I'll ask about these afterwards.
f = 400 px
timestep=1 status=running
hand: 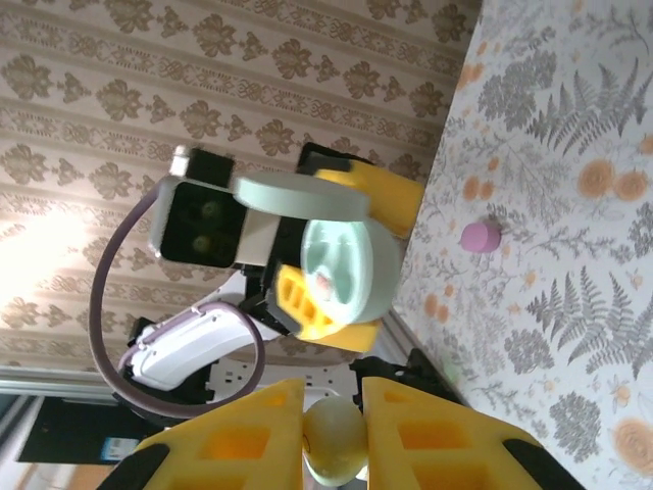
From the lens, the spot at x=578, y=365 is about 39.2 cm away.
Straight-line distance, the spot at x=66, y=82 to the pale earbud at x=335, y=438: 77.7 cm.
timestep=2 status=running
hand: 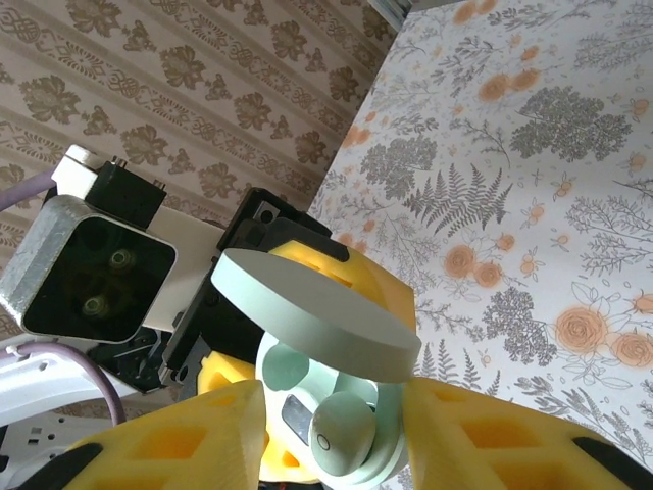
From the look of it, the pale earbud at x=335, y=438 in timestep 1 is 8.2 cm from the camera.
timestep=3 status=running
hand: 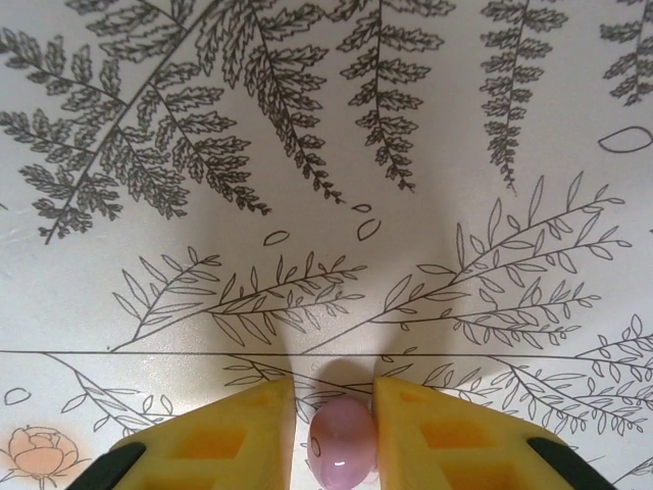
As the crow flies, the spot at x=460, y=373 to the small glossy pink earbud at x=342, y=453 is 3.2 cm.
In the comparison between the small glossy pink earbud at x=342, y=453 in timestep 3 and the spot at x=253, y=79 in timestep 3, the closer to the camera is the spot at x=253, y=79 in timestep 3.
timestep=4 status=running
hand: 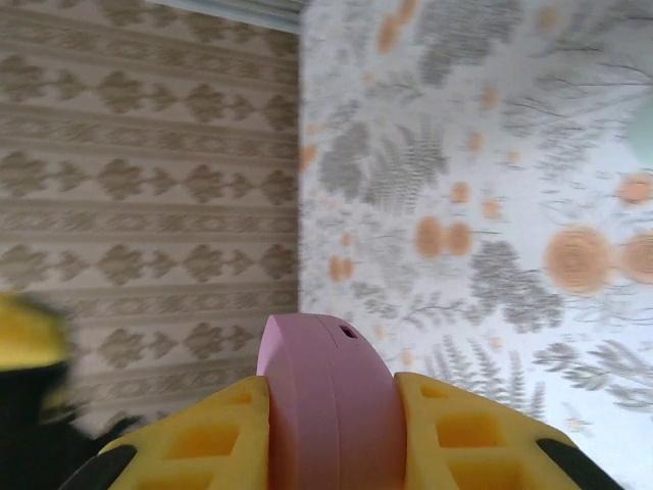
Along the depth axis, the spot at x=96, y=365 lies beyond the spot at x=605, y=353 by 41.9 cm.
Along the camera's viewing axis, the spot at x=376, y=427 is 7.5 cm out.
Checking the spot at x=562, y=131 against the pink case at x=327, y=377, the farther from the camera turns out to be the spot at x=562, y=131.
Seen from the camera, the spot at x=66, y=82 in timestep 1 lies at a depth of 64.8 cm.
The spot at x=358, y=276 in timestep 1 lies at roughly 12.3 cm from the camera.
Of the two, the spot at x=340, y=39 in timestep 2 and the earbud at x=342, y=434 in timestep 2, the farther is the spot at x=340, y=39 in timestep 2.
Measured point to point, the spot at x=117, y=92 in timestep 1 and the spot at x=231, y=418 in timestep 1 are 74.6 cm apart.
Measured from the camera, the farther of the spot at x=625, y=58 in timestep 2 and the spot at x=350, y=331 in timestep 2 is the spot at x=625, y=58 in timestep 2.
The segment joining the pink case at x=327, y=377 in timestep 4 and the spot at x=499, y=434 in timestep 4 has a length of 3.2 cm.
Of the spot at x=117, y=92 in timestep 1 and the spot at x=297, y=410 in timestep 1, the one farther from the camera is the spot at x=117, y=92 in timestep 1.
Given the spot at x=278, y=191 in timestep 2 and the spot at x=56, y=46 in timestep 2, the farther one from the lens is the spot at x=278, y=191 in timestep 2.
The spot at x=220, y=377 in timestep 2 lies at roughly 13.2 cm from the camera.
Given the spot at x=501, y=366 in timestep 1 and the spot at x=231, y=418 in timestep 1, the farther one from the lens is the spot at x=501, y=366 in timestep 1.
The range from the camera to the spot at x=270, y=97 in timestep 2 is 72.9 cm.
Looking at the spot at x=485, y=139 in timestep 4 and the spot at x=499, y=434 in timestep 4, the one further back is the spot at x=485, y=139 in timestep 4.
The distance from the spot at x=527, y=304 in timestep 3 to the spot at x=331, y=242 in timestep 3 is 4.4 cm.
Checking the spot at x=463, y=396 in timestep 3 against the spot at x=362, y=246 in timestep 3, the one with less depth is the spot at x=362, y=246 in timestep 3.
